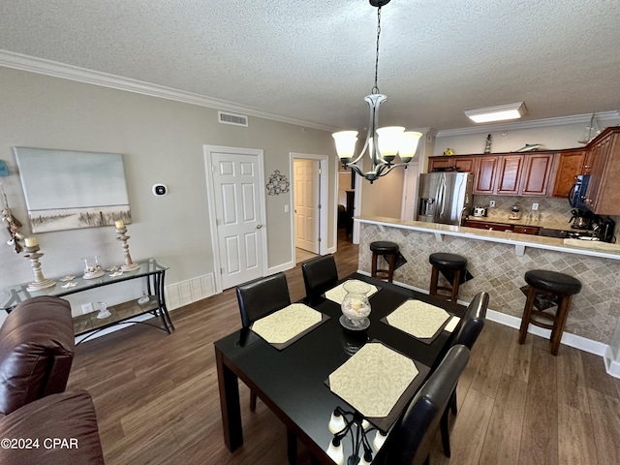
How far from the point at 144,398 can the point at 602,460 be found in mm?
2962

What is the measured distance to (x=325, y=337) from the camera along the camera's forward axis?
141 cm

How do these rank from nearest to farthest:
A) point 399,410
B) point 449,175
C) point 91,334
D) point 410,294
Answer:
point 399,410 < point 410,294 < point 91,334 < point 449,175

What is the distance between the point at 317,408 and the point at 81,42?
9.11ft

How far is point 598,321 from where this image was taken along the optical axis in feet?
7.42

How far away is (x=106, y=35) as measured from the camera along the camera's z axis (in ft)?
5.56

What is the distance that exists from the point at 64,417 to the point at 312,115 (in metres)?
3.90

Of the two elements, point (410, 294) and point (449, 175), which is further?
point (449, 175)

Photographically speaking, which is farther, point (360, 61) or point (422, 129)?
point (422, 129)

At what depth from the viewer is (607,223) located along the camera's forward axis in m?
3.22

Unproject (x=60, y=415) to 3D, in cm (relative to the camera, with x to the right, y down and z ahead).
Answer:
(-92, 68, 91)

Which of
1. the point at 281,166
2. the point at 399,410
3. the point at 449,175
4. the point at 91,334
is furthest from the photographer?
the point at 449,175

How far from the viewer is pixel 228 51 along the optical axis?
6.32ft

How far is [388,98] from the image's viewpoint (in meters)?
3.04

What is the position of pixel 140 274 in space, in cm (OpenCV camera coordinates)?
(-167, 42, 243)

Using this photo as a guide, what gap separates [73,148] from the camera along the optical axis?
2.27 metres

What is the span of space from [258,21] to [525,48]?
2014 mm

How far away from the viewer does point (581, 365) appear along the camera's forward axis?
6.99 feet

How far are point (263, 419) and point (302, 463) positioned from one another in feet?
1.29

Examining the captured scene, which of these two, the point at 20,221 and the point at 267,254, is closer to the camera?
the point at 20,221

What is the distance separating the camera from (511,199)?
4719 mm

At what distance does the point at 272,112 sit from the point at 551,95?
11.3 ft

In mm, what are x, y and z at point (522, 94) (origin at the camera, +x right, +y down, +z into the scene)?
(2484, -1613, 2879)
